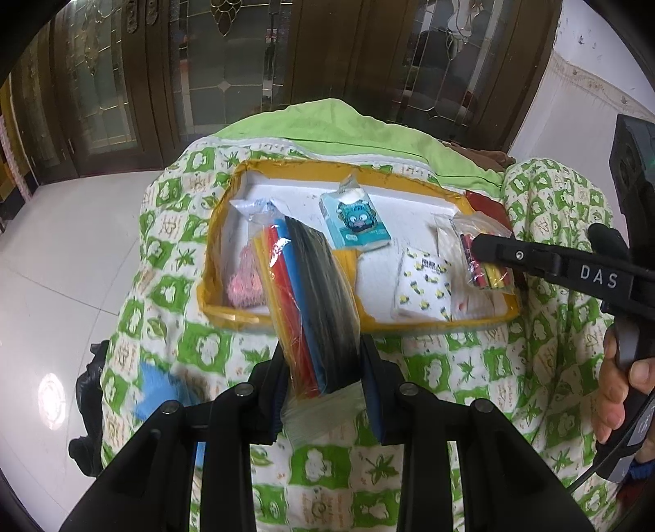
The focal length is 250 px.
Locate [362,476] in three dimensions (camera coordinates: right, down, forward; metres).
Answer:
(0.027, 0.150, 0.143)

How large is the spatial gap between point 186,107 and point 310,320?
119.5 cm

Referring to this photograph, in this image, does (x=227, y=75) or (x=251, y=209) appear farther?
(x=227, y=75)

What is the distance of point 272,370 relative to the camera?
8.9cm

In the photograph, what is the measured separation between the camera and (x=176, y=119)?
0.83 meters

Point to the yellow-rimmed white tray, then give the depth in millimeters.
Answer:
(328, 166), 268 millimeters

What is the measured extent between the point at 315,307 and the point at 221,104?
1.10m

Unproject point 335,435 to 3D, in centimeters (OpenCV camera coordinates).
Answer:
(0.6, 11.7, 15.9)

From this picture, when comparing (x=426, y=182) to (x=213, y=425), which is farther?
(x=426, y=182)

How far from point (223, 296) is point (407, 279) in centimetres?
15.8

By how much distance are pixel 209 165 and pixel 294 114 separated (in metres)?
0.16

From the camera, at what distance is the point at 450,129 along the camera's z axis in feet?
2.72

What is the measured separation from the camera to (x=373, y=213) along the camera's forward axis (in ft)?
0.84

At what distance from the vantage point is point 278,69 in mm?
692

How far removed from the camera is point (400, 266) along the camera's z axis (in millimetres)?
250

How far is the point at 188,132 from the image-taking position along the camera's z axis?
2.945ft

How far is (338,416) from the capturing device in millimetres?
167

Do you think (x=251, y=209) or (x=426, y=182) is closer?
(x=251, y=209)
